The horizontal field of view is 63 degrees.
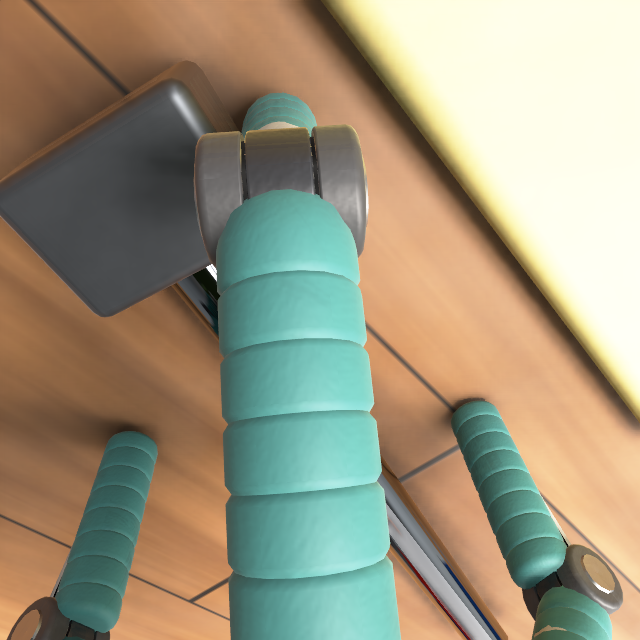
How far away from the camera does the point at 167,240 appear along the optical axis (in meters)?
0.092

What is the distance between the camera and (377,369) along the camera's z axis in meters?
0.141

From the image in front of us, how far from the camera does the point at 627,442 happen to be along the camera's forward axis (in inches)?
6.47

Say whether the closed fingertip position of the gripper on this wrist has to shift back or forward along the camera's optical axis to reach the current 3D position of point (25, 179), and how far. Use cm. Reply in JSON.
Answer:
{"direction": "back", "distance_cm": 4.8}

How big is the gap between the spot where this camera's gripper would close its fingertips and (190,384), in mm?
31

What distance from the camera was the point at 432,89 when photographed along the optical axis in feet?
0.290

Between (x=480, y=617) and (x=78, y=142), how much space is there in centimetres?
20.3

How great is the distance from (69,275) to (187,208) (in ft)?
0.085

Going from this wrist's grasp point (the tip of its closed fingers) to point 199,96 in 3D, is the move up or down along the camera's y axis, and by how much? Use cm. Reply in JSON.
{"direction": "up", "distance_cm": 4.5}

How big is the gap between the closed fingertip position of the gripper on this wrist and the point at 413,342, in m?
0.030

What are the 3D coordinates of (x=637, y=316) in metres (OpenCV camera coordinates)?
(0.072, -0.001, 0.118)

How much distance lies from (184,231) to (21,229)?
2.7cm

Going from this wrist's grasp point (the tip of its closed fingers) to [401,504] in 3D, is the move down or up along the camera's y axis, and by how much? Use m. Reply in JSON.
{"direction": "down", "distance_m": 0.045}

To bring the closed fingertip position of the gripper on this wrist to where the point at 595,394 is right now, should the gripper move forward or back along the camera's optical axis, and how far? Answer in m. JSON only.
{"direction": "forward", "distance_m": 0.019}

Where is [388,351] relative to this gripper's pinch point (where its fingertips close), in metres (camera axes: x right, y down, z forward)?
(0.023, -0.001, 0.005)

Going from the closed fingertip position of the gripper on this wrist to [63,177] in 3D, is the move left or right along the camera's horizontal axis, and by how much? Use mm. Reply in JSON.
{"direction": "left", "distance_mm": 36}

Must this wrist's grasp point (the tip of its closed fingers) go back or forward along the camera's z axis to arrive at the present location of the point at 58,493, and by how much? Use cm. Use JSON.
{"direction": "forward", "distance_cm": 2.8}

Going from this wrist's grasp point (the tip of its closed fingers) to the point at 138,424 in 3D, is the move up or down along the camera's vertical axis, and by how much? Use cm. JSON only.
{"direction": "down", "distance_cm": 2.0}

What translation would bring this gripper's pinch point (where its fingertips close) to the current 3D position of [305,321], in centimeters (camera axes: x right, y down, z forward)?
(0.4, -0.9, -8.9)

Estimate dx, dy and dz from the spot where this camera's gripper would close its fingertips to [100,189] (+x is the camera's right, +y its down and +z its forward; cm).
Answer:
(-3.1, -3.1, -4.7)
